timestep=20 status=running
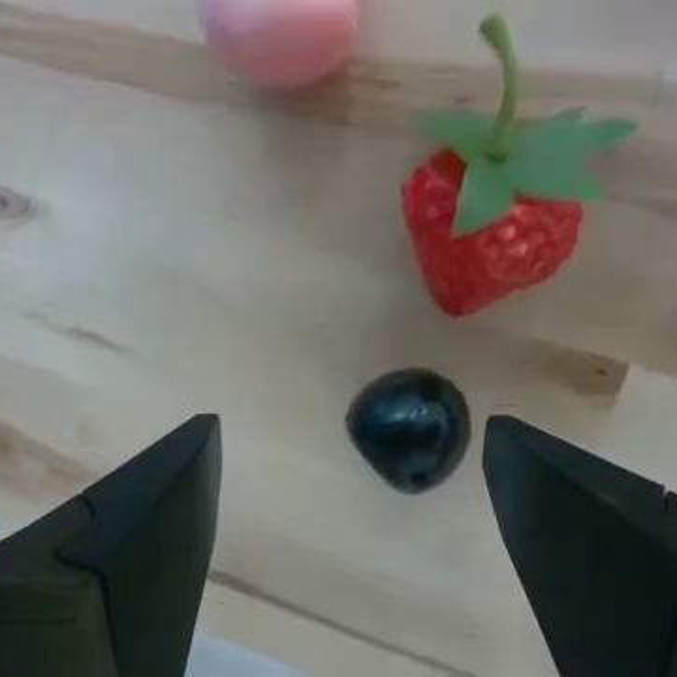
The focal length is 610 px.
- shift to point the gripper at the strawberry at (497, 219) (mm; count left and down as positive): [-19, -39]
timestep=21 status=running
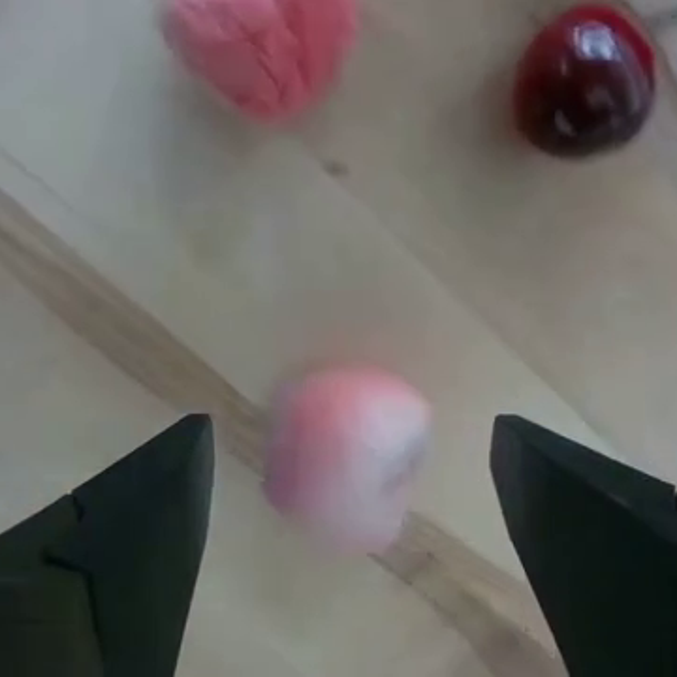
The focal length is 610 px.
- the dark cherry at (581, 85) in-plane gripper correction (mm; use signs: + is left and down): [-34, -60]
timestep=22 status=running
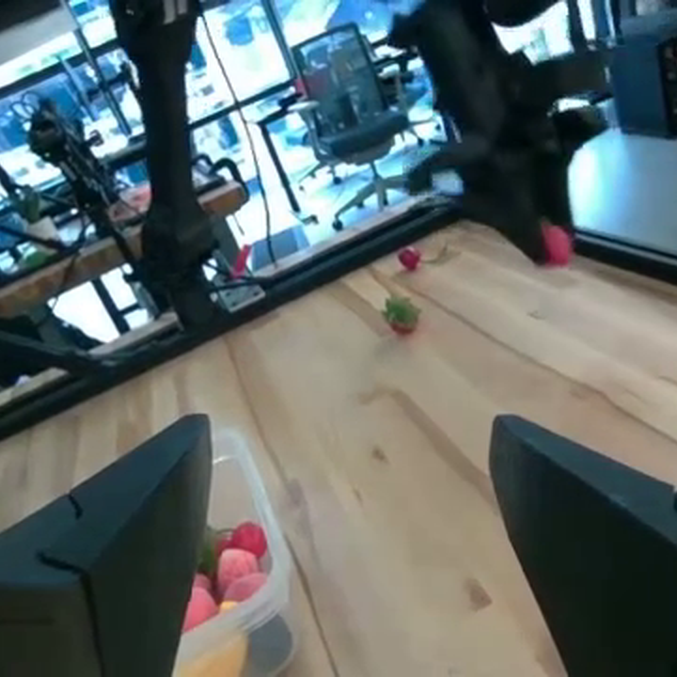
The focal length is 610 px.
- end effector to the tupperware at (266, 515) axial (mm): 205
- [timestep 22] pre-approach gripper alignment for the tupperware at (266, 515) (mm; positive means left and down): [39, 168]
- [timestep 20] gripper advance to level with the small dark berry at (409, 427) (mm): 15
